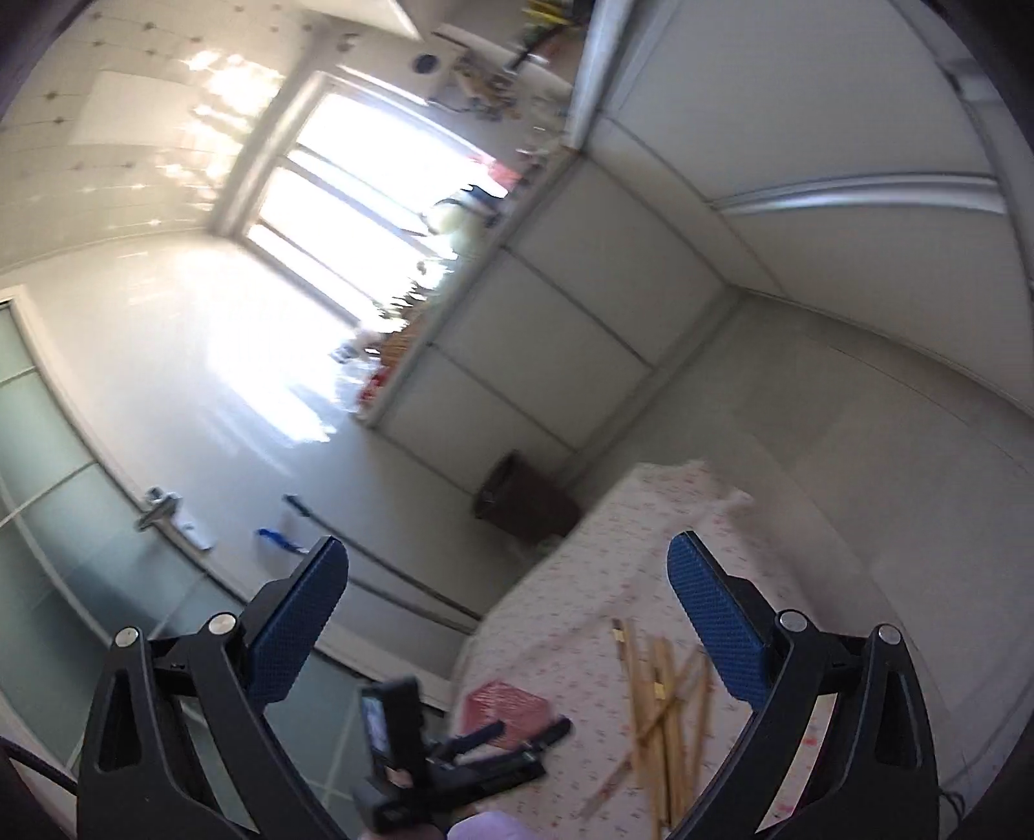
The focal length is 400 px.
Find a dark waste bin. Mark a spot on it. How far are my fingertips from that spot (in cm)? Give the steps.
Where the fingertips would meet: at (513, 537), depth: about 12.9 cm
Dark waste bin: at (518, 500), depth: about 119.4 cm
Ahead = object depth - fingertip depth = 119.4 - 12.9 = 106.5 cm
Right of the fingertips: about 2.5 cm
Down from the fingertips: about 18.4 cm
Total distance = sqrt(ahead^2 + right^2 + down^2) = sqrt(106.5^2 + 2.5^2 + 18.4^2) = 108.1 cm
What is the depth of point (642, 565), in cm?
50.2
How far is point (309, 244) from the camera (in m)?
1.80
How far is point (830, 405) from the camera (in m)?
0.62
